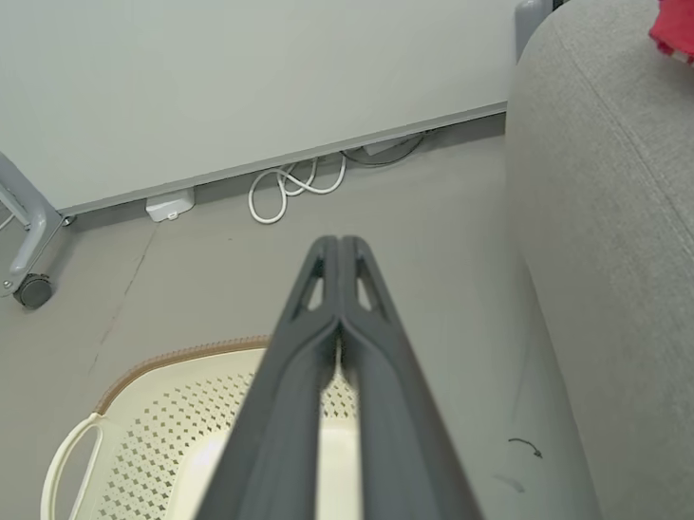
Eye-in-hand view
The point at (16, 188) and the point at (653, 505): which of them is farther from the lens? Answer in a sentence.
That would be the point at (16, 188).
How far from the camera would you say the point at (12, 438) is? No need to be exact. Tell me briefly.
About 680mm from the camera.
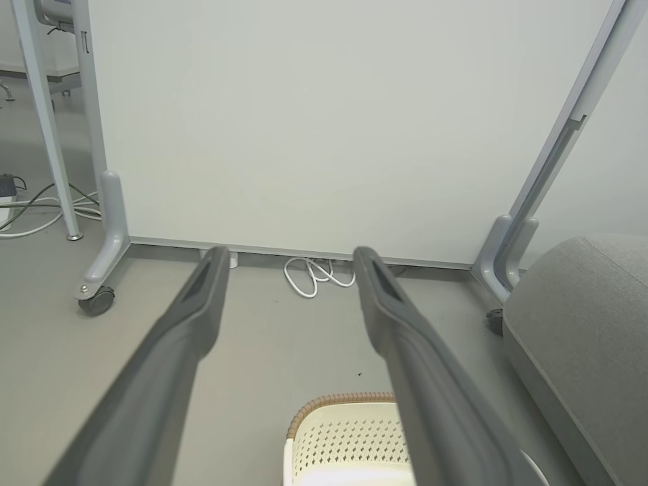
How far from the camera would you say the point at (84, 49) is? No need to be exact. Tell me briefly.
About 545mm from the camera.
